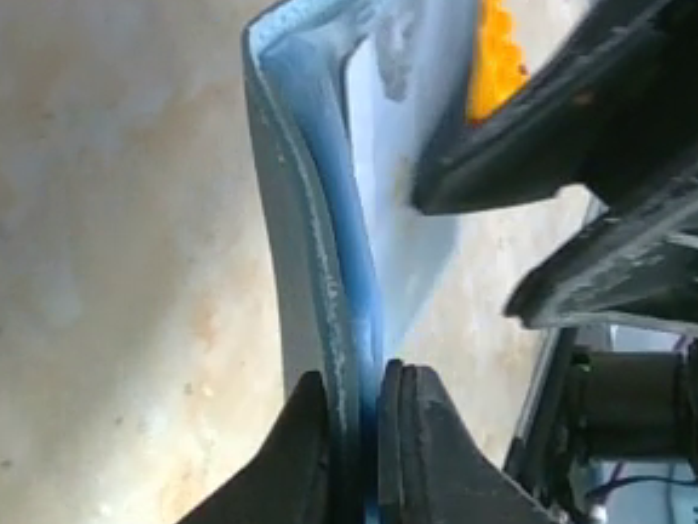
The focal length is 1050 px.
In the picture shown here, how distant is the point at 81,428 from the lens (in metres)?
0.23

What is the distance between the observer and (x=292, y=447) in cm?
10.9

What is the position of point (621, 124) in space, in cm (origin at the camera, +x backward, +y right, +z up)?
(-25.3, 6.6, 3.3)

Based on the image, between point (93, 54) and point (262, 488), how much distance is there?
156 millimetres

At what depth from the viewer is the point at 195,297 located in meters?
0.27

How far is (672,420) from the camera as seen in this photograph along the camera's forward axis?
0.55 metres

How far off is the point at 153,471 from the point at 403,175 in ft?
0.31

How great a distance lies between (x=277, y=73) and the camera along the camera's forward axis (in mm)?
155

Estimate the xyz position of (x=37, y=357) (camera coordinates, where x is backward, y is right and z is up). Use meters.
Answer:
(-0.214, -0.063, -0.019)

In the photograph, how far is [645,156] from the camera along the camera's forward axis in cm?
25.6

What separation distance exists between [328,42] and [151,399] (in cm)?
11.5

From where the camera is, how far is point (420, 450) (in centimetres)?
11.2

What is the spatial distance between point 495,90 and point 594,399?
0.731 ft

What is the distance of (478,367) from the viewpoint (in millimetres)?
473

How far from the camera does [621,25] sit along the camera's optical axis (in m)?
0.23

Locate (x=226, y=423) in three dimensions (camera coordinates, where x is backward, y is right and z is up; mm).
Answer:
(-280, -32, -43)

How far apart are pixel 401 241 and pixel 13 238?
78 mm

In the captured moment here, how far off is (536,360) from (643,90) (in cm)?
33.2
